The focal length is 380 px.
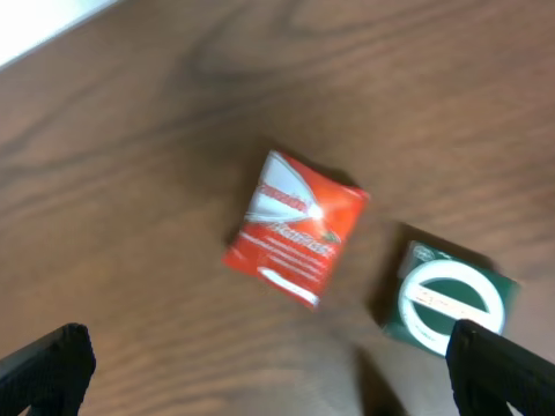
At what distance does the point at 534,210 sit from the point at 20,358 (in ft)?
0.991

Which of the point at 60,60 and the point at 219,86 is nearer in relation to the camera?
the point at 219,86

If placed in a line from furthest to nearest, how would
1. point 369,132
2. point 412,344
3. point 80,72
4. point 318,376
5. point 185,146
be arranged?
point 80,72, point 185,146, point 369,132, point 318,376, point 412,344

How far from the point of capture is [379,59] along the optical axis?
29.9 cm

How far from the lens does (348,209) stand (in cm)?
25.1

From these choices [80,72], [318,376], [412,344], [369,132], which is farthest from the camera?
[80,72]

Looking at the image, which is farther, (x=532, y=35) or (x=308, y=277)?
(x=532, y=35)

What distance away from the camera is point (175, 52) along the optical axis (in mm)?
330

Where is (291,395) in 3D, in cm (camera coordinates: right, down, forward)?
(1.0, 13.6, 27.2)

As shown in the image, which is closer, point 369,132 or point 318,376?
point 318,376

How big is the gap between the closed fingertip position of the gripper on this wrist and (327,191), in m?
0.170

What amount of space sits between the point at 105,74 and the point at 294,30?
17.6 centimetres

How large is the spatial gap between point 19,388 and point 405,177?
0.870 ft

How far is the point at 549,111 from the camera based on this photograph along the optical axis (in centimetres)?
27.4

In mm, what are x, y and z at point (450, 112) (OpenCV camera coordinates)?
(129, -71, 285)

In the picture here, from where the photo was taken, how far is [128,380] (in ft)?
0.960

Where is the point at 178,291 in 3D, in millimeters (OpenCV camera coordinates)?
(-79, 67, 297)

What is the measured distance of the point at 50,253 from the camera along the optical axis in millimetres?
321

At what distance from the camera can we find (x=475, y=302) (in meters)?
0.238

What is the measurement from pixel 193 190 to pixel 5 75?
9.38 inches

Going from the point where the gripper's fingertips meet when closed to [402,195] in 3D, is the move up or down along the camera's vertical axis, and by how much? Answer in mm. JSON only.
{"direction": "up", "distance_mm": 43}

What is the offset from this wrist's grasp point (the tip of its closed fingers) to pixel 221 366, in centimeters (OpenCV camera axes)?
(-3.7, 8.7, 18.8)

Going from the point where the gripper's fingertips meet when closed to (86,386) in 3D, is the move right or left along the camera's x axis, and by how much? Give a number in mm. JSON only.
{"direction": "left", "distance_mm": 43}

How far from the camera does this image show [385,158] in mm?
287

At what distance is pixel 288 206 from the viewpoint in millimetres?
253

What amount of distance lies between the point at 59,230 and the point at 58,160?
0.065 m

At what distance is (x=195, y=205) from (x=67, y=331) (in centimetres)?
22.4
